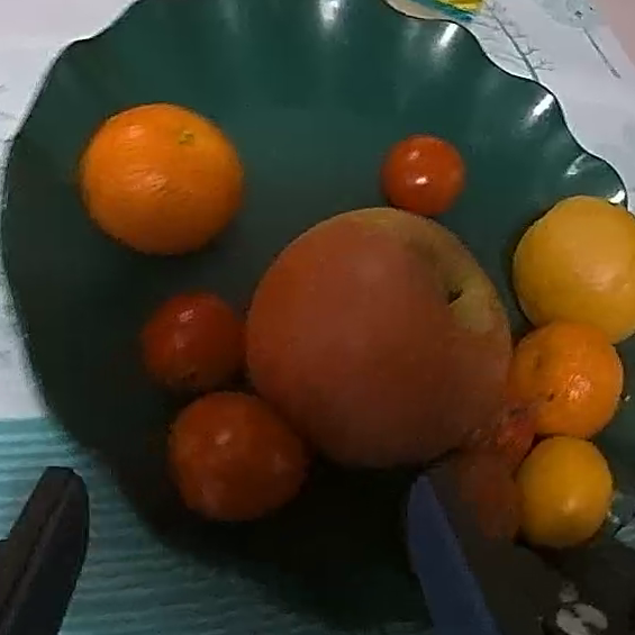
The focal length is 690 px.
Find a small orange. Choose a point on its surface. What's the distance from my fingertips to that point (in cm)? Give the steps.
Where the fingertips would meet: at (238, 491), depth ≈ 13.1 cm
Small orange: at (160, 174), depth ≈ 18.1 cm
Forward = object depth - fingertip depth = 18.1 - 13.1 = 5.0 cm
Right of the fingertips ≈ -2.1 cm
Down from the fingertips ≈ -7.1 cm
Straight-line distance = √(forward² + right² + down²) = √(5.0² + (-2.1)² + (-7.1)²) = 8.9 cm
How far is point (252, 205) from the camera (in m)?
0.225
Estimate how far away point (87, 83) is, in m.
0.209
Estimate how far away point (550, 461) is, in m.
0.177
